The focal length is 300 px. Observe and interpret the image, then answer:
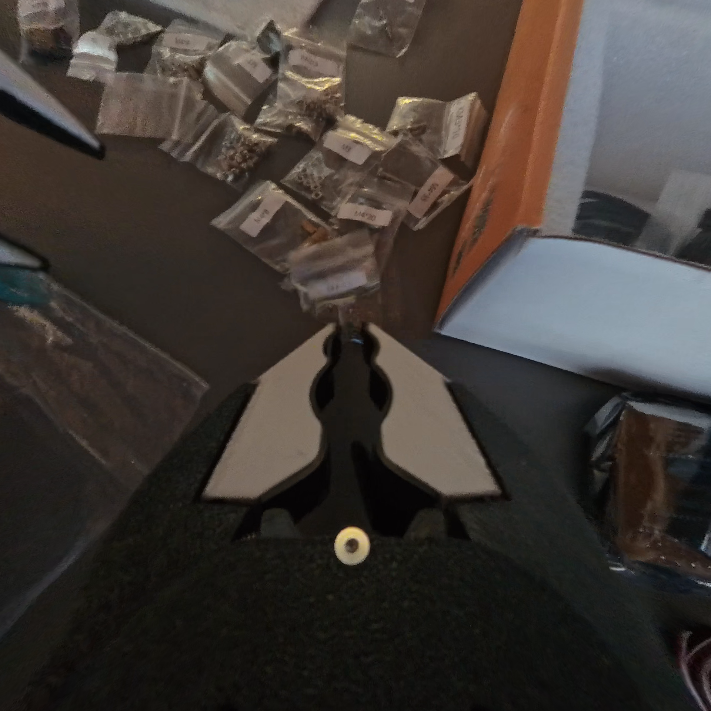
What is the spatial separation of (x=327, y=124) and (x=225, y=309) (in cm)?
12.8

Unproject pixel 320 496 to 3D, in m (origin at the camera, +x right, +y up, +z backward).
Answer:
(-0.009, -0.036, -0.075)

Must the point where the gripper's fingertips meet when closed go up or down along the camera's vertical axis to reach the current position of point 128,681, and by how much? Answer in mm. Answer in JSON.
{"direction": "down", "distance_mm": 57}

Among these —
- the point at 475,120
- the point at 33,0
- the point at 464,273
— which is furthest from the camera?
the point at 33,0

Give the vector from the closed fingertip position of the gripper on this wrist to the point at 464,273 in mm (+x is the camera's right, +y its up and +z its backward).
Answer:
(40, 15, 44)

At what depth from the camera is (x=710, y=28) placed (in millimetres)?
104

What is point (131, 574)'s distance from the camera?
5.1 cm

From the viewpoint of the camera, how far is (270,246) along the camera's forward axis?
0.162 meters

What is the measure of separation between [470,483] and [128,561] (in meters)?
0.067

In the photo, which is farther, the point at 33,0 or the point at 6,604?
the point at 33,0

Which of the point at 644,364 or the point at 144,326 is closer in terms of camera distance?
the point at 644,364

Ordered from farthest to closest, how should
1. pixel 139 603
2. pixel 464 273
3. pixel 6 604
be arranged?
1. pixel 6 604
2. pixel 464 273
3. pixel 139 603

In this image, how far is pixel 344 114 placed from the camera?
0.183m

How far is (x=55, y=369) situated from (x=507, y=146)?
0.735ft

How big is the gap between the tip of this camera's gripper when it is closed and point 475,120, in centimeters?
14.1

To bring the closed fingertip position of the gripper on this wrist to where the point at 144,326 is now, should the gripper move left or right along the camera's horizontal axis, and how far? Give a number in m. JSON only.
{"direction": "left", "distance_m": 0.110}

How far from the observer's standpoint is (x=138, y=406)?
14.9 centimetres

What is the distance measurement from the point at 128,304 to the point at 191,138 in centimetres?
10.7

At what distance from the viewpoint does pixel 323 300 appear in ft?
0.519

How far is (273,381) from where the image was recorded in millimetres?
95

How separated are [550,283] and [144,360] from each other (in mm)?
179

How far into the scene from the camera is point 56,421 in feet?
0.484

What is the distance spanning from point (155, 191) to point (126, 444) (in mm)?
142

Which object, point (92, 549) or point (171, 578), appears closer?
point (171, 578)

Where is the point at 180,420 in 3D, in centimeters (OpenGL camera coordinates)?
(-8.6, -3.2, -14.7)

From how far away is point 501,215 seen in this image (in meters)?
0.083

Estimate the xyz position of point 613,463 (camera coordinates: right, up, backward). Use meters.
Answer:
(0.107, -0.045, -0.124)
